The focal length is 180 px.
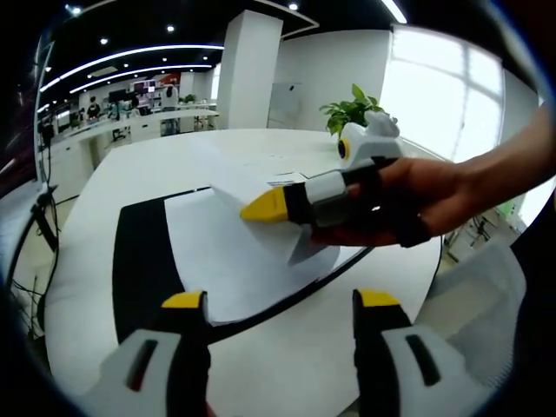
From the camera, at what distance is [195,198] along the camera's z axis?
35.4 centimetres

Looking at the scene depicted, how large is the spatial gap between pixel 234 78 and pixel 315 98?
4.545 feet

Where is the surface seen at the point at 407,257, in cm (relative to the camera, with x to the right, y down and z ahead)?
(25.0, 9.7, 28.9)

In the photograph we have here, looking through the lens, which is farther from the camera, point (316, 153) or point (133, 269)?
point (316, 153)

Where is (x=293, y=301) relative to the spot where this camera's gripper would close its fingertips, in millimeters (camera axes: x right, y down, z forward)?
(12, 55, 90)

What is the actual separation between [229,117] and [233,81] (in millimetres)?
599

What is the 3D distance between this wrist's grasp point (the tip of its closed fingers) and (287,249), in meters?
0.067

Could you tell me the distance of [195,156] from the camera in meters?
0.573

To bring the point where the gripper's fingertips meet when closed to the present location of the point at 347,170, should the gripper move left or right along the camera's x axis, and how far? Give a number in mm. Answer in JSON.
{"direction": "right", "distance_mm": 53}

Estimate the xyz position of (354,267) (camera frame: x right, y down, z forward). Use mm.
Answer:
(116, 93, 263)

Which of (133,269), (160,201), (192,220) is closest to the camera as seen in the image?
(133,269)

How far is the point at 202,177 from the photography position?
44.5 cm

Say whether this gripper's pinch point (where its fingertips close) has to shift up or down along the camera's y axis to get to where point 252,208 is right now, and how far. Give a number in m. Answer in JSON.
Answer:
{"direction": "up", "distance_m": 0.059}

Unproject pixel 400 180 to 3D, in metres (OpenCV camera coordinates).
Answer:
(0.103, -0.024, 0.133)

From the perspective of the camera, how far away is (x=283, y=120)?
3.361 meters

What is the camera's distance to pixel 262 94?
8.592 ft

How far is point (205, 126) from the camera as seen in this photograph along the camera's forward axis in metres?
4.406

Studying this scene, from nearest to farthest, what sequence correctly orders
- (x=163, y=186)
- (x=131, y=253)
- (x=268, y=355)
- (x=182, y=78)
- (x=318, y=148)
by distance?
(x=268, y=355)
(x=131, y=253)
(x=163, y=186)
(x=318, y=148)
(x=182, y=78)

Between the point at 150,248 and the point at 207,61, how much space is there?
7.651 metres

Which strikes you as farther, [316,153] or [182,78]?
[182,78]

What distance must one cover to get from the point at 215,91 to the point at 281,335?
746.9 cm

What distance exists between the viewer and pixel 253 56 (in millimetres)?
2092

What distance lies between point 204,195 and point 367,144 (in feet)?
1.077

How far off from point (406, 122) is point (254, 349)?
2.647 m

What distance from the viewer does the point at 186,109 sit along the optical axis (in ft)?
12.555

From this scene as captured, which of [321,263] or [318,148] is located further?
[318,148]

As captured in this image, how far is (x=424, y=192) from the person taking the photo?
0.125 meters
